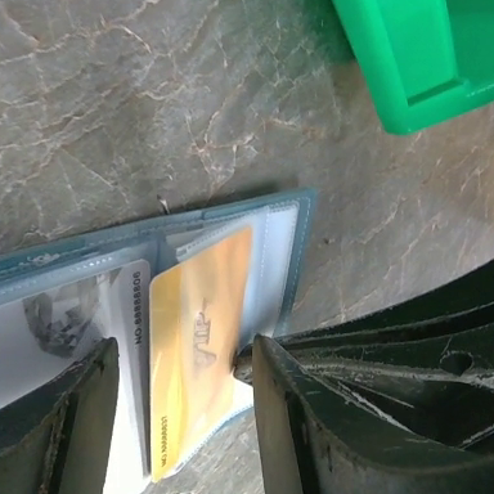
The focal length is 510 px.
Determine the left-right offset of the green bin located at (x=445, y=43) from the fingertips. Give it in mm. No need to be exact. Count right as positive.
86
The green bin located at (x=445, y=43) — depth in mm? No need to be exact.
163
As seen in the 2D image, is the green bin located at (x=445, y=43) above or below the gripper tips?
above
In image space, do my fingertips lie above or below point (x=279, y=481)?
above
